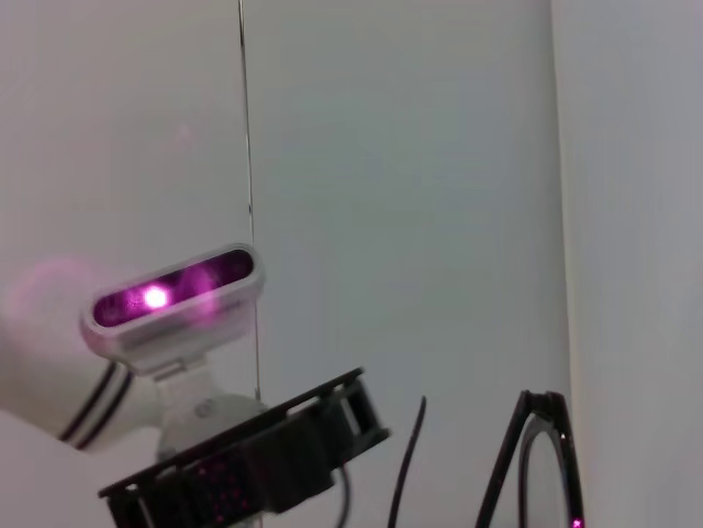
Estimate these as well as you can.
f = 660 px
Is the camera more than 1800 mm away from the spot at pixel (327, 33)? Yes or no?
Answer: No
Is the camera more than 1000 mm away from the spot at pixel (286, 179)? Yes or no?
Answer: No
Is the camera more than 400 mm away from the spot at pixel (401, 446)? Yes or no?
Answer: Yes
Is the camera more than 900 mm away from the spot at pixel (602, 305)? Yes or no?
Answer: No
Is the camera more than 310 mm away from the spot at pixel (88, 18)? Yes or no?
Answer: Yes
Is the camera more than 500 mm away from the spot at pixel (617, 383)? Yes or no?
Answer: Yes
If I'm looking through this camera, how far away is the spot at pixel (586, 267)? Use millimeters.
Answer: 746 mm
